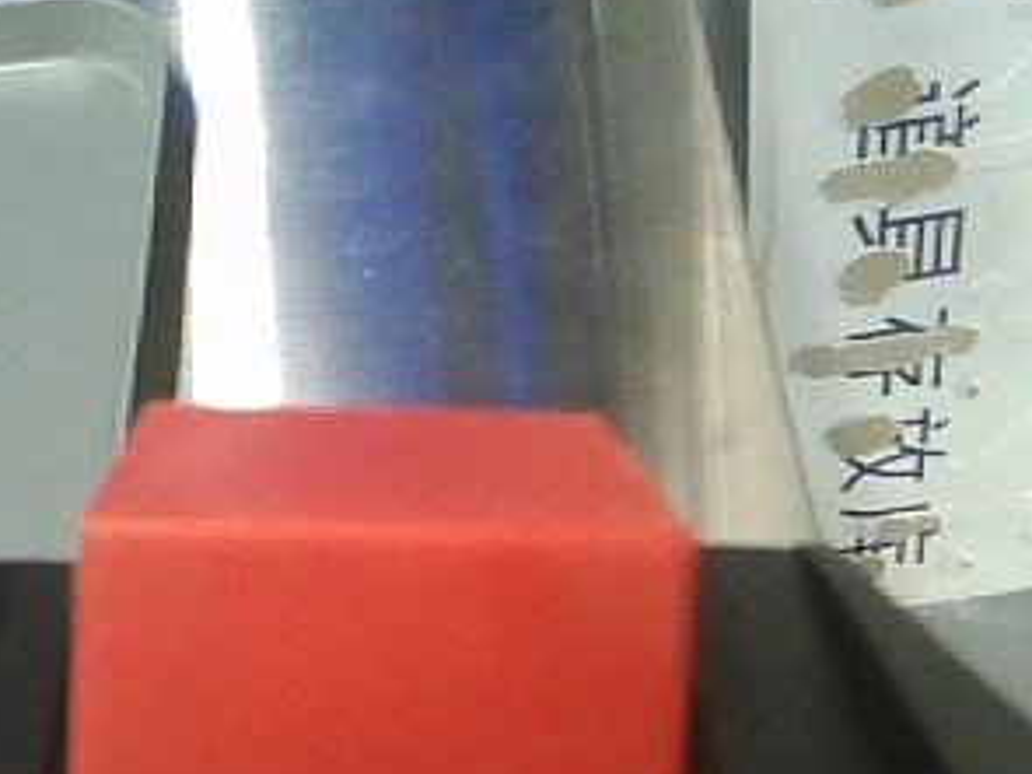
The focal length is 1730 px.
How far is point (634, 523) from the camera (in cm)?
9.6
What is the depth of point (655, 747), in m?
0.095
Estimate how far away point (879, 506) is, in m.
1.086
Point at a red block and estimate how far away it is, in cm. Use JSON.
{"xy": [383, 705], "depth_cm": 9.4}
